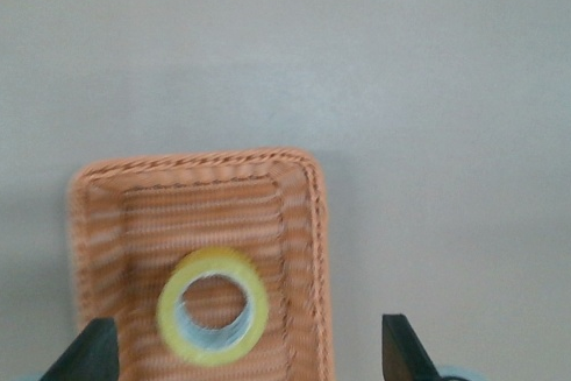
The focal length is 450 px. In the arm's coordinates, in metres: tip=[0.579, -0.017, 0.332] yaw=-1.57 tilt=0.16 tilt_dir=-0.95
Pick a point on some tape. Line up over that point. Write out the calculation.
Tape: pixel (198, 344)
Spot straight below the gripper: (228, 207)
Error right in the picture ≈ -0.035 m
Error up in the picture ≈ -0.139 m
Picture right, in the arm's axes = (cos(yaw), sin(yaw)) = (cos(-1.57), sin(-1.57)) = (0.001, -1.000)
Picture up, in the arm's axes = (-sin(yaw), cos(yaw)) = (1.000, 0.001)
Move = error right × picture right + error up × picture up = -0.035 × (0.001, -1.000) + (-0.139) × (1.000, 0.001) = (-0.139, 0.035) m
New position = tip + move = (0.579, -0.017) + (-0.139, 0.035) = (0.440, 0.018) m
Distance to move = √((-0.139)² + 0.035²) = 0.143 m
Lined up before the move (within 0.02 m)? 0.143 ≥ 0.02, so no
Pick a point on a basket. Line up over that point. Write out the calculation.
Basket: pixel (143, 212)
Spot straight below the gripper: (228, 207)
Error right in the picture ≈ -0.090 m
Error up in the picture ≈ -0.003 m
Picture right, in the arm's axes = (cos(yaw), sin(yaw)) = (cos(-1.57), sin(-1.57)) = (0.001, -1.000)
Picture up, in the arm's axes = (-sin(yaw), cos(yaw)) = (1.000, 0.001)
Move = error right × picture right + error up × picture up = -0.090 × (0.001, -1.000) + (-0.003) × (1.000, 0.001) = (-0.003, 0.090) m
New position = tip + move = (0.579, -0.017) + (-0.003, 0.090) = (0.576, 0.073) m
Distance to move = √((-0.003)² + 0.090²) = 0.090 m
Lined up before the move (within 0.02 m)? 0.090 ≥ 0.02, so no
